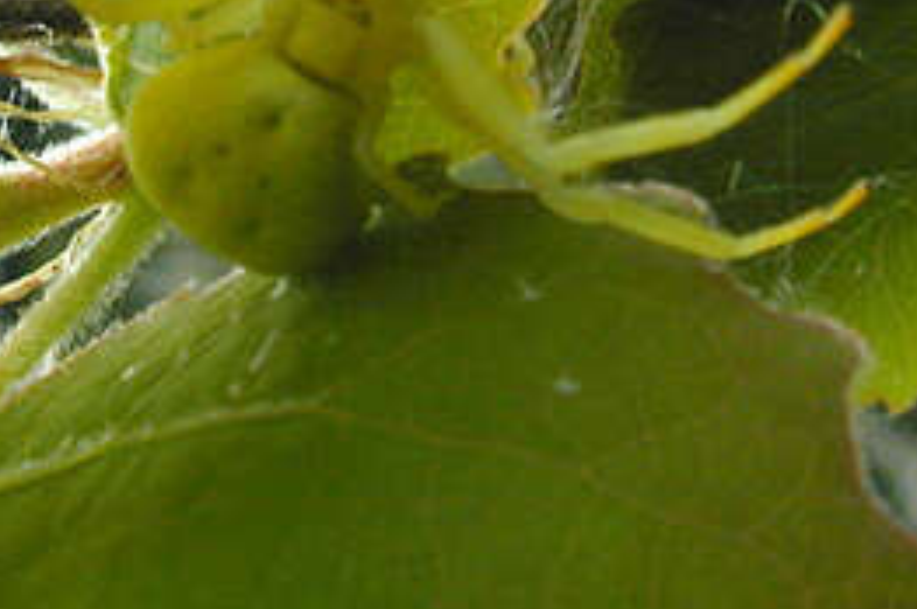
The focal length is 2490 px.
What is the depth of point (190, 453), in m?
0.075
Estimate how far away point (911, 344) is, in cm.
9.6
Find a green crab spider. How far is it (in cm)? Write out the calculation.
Pixel: (334, 85)
Opposite edges: (75, 1), (852, 204)
Size in the image = √((852 − 75)² + (204 − 1)²) = 803 px
True size ≈ 2.4 cm
Depth = focal length × true size ÷ size in the image = 2490 × 2.4 ÷ 803 = 7.4 cm
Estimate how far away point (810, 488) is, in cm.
7.3
